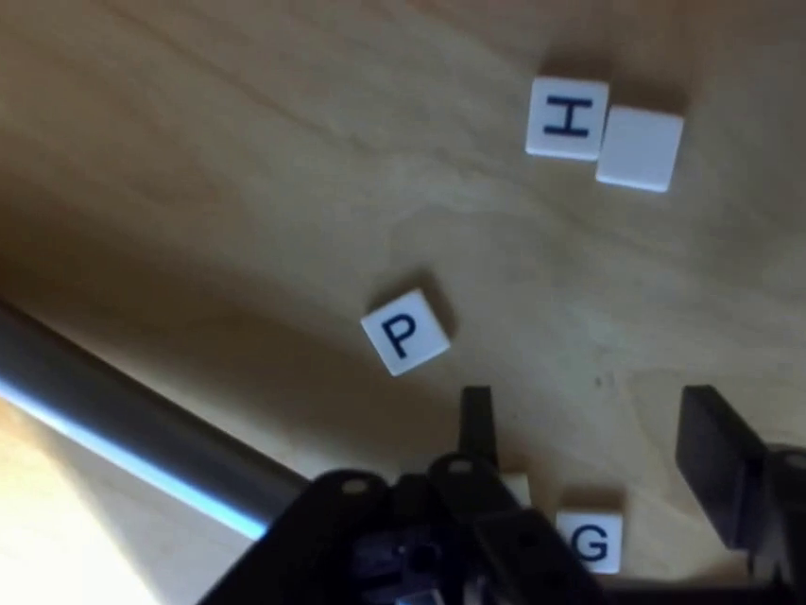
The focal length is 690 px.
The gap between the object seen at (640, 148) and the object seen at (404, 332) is 5.5 centimeters.
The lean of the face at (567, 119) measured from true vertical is 88°.
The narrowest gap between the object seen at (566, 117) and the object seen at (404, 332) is 4.6 centimeters.
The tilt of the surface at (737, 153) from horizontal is 0°.
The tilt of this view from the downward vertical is 14°.
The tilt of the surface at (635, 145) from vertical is 88°.
